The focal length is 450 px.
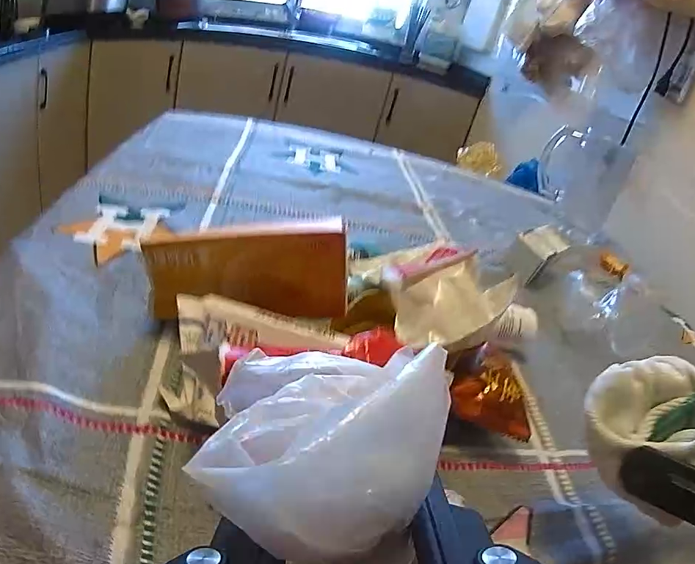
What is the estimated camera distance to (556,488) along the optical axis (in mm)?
201

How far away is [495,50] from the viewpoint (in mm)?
1451

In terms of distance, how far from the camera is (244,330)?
18.8cm

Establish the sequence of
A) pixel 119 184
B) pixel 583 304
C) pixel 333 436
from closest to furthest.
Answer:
pixel 333 436 < pixel 583 304 < pixel 119 184

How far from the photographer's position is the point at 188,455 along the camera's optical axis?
0.169 metres

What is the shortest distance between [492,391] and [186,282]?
0.159 metres

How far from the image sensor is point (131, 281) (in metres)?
0.254

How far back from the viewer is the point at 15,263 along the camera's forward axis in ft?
0.767

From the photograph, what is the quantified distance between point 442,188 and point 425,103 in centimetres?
113.3

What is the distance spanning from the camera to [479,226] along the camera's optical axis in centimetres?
47.8

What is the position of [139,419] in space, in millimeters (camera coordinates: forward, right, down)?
(176, -92, 57)

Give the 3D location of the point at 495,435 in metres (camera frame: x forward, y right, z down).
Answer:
(0.224, 0.080, 0.081)

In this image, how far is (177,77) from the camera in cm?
140.9

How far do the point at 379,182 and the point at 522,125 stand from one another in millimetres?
940

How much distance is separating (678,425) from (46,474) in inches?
9.76

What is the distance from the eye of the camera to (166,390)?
0.638ft

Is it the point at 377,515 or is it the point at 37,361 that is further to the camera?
the point at 37,361

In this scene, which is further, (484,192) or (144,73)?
(144,73)

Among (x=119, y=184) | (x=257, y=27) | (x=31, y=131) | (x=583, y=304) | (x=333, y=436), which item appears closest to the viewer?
(x=333, y=436)

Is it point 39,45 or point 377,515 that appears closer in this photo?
point 377,515

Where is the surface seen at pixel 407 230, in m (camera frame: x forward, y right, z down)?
(0.415, 0.055, -0.048)

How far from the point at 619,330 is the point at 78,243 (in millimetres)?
467

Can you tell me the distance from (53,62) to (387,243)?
4.420 feet
